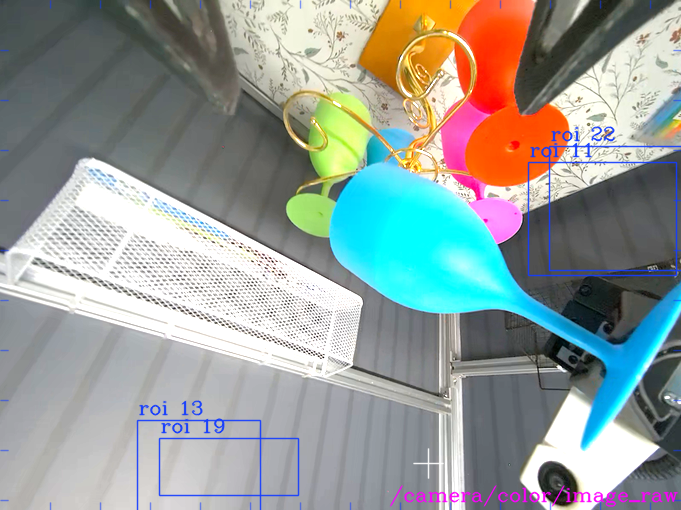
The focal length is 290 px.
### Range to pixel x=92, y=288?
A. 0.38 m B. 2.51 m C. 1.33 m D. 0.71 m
A

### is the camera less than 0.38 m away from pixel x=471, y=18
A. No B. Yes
B

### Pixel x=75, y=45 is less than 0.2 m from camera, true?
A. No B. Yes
A

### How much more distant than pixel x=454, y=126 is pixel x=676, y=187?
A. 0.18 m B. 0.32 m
A

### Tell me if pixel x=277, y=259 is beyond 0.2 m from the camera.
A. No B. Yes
B

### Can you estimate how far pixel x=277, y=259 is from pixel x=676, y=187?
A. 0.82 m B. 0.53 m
A

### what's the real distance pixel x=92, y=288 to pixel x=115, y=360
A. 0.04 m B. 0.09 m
B

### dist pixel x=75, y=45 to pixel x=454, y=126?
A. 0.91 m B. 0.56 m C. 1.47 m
B

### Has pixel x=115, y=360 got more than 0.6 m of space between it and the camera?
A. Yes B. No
B

